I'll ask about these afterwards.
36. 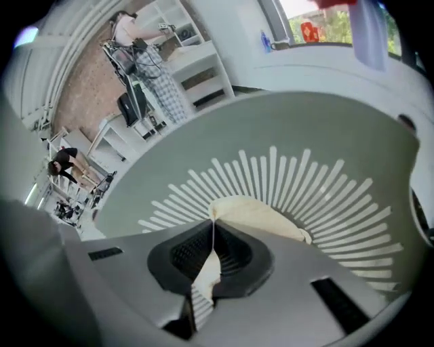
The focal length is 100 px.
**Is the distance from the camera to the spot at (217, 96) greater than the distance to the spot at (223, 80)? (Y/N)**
Y

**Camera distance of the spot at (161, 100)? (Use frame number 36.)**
0.801 meters

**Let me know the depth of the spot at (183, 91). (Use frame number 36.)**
1.379 meters

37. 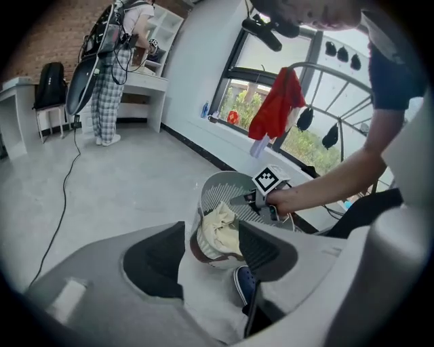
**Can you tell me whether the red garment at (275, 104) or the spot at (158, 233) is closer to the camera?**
The spot at (158, 233)

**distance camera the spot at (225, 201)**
0.493 meters

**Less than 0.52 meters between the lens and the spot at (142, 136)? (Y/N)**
N

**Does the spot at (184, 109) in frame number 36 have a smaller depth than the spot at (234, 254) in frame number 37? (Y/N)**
N

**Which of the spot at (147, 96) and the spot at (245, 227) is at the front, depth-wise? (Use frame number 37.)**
The spot at (245, 227)

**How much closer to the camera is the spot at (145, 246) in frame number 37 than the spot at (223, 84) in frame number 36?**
1.244 meters

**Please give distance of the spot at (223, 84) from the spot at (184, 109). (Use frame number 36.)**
0.829 meters

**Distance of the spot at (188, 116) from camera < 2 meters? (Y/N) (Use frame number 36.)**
Y

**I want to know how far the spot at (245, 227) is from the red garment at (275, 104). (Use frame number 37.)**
0.503 meters

